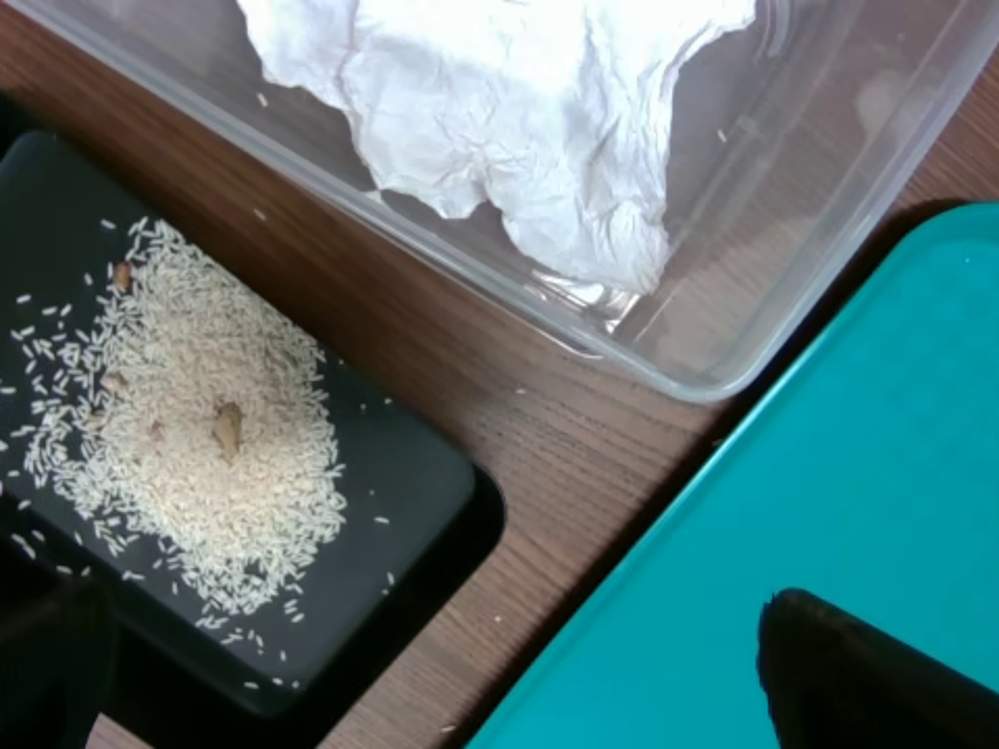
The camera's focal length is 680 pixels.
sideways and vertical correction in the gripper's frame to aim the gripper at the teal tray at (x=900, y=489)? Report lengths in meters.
0.21 m right, 0.11 m down.
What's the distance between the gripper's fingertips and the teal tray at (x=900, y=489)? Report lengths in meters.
Approximately 0.30 m.
